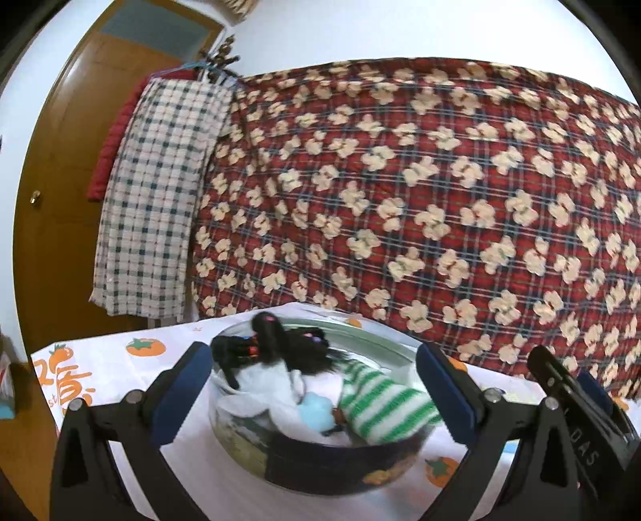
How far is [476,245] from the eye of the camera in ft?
1.356

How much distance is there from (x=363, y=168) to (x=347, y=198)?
84 mm

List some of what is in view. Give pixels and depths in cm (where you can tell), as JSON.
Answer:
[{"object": "tablecloth", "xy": [120, 373], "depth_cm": 21.0}, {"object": "checked cloth", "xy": [156, 192], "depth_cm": 72.7}, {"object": "door", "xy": [52, 200]}, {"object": "bear-print quilt", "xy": [401, 180], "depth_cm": 48.4}, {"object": "tin", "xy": [321, 461], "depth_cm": 12.9}, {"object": "striped sock", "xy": [381, 401], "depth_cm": 19.1}]

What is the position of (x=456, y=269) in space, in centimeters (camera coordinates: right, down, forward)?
(29.2, -1.0, 43.8)

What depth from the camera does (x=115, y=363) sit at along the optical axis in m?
0.223

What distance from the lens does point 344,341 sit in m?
0.387

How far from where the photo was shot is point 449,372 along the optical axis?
0.079m

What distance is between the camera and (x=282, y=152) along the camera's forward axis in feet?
2.172

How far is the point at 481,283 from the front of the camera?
0.412 metres

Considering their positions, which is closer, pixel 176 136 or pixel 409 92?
pixel 409 92

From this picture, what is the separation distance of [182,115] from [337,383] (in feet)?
3.303

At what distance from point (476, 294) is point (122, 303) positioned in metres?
1.116

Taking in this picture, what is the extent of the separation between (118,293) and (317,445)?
3.108 feet

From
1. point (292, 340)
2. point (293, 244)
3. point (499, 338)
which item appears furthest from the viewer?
point (293, 244)

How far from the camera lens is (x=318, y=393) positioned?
0.228m

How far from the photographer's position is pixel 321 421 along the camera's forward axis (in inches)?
7.61

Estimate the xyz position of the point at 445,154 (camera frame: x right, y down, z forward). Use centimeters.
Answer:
(28.8, -26.1, 43.3)

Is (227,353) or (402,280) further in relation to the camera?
(402,280)
